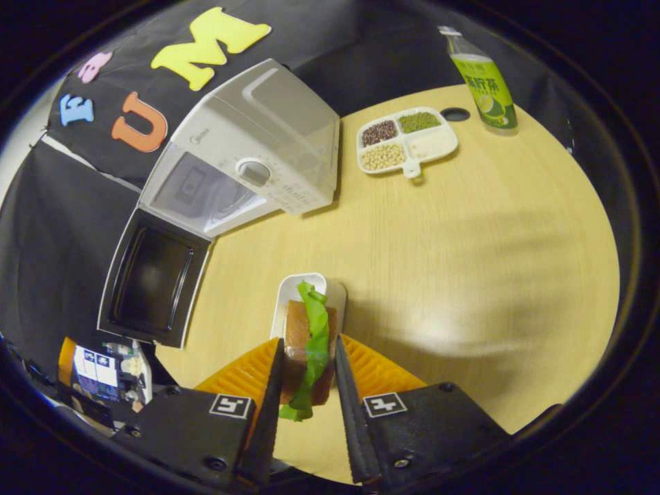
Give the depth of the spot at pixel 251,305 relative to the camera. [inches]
Close to 13.8 inches.
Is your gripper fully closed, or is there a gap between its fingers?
There is a gap between your gripper's fingers, with food between them.
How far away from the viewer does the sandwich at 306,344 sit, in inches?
4.8 inches or so.
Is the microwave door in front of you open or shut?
It is open.
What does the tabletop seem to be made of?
The tabletop seems to be made of light-coloured wood.
